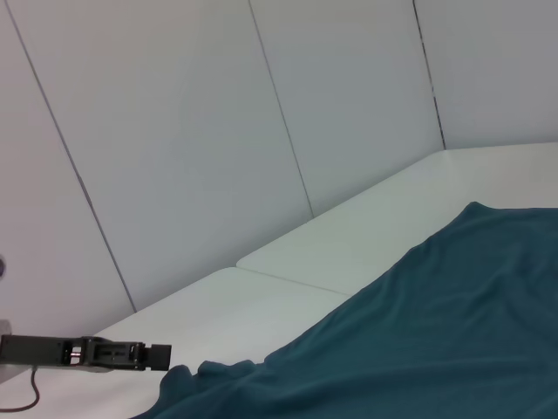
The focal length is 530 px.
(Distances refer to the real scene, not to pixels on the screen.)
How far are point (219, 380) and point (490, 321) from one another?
0.277m

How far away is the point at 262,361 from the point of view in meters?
0.580

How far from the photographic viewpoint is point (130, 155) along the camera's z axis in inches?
33.73

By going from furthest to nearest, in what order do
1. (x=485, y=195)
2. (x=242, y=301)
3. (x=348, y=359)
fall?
1. (x=485, y=195)
2. (x=242, y=301)
3. (x=348, y=359)

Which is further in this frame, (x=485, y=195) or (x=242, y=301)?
(x=485, y=195)

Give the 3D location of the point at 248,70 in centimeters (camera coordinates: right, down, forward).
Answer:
(-6.3, -25.5, 95.4)

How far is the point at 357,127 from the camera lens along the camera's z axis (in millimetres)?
1093

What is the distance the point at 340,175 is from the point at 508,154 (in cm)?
32.3

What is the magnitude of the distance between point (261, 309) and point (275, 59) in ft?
1.619

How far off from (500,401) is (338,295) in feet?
0.939

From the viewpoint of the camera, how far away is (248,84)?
957mm

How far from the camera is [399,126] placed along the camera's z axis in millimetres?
1149

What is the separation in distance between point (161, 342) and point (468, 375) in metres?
0.412

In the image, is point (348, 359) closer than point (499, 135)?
Yes

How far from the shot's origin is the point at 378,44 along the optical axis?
1095 millimetres

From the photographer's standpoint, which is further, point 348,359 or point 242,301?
point 242,301

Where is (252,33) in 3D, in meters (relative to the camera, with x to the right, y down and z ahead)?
(-0.057, -0.319, 0.949)

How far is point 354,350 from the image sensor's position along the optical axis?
0.540 meters

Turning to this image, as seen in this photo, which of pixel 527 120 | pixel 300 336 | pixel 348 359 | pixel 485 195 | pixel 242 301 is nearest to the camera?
pixel 348 359

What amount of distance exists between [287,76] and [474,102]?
16.00 inches

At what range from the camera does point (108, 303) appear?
863 millimetres

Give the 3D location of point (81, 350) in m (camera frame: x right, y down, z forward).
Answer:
(-0.194, 0.132, 0.510)

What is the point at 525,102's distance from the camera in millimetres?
1019
